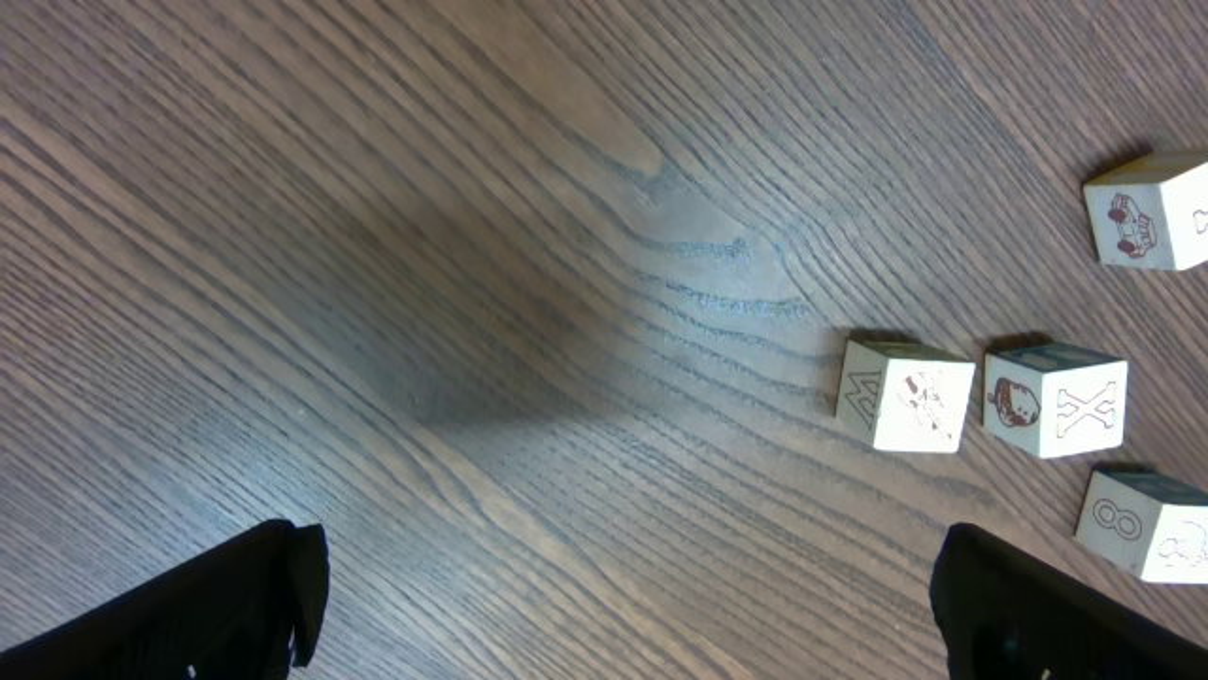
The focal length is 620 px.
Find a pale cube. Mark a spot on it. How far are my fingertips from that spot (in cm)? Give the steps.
Where the fingertips would meet: at (601, 559), depth ≈ 9.5 cm
Pale cube: at (1146, 199), depth ≈ 19.4 cm
Ahead = object depth − fingertip depth = 19.4 − 9.5 = 9.9 cm
Right of the fingertips ≈ 17.3 cm
Down from the fingertips ≈ -7.9 cm
Distance = √(ahead² + right² + down²) = √(9.9² + 17.3² + (-7.9)²) = 21.4 cm
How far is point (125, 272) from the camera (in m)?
0.19
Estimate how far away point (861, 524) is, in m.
0.24
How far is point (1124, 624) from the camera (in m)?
0.06
